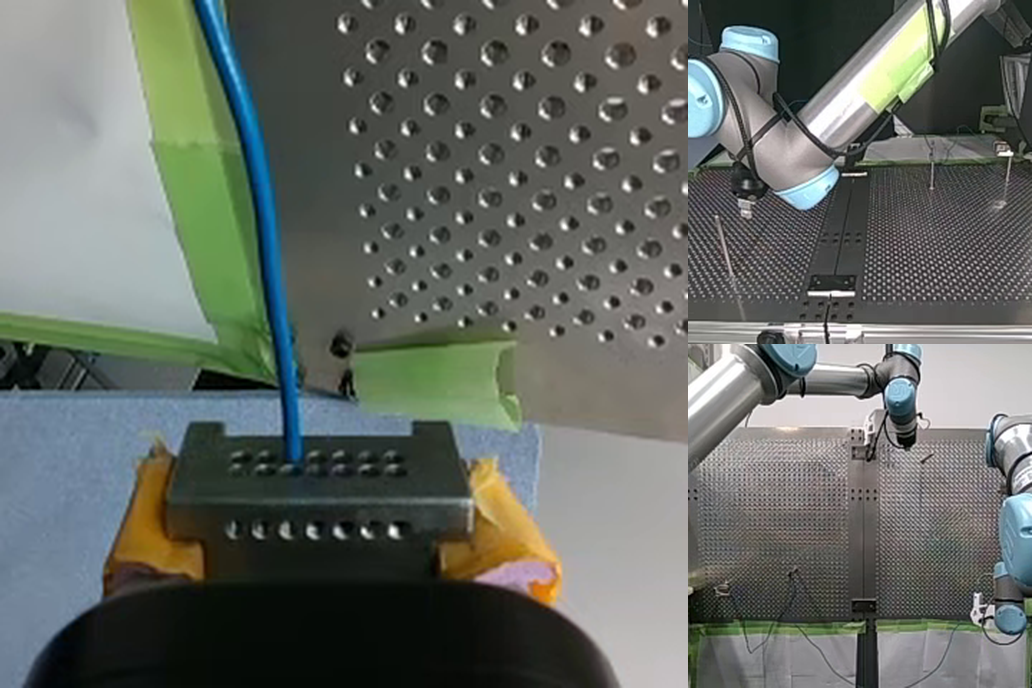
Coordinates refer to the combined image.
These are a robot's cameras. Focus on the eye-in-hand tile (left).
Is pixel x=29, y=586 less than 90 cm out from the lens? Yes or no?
yes

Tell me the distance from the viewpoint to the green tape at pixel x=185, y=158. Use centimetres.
36.5 cm

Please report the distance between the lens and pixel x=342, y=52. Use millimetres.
312 mm

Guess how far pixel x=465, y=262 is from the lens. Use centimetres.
36.9 cm

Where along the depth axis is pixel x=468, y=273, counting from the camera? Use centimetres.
37.4 cm

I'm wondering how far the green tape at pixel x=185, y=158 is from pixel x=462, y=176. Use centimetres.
11.7 cm

